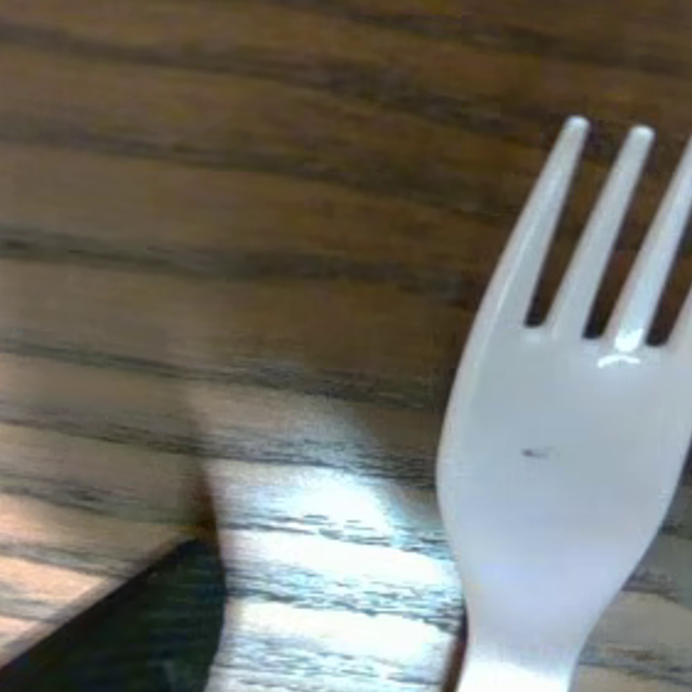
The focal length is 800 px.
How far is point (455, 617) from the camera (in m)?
0.10
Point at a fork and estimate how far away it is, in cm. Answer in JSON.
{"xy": [572, 411], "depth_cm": 8.8}
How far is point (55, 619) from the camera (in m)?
0.10
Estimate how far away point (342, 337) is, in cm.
8.6
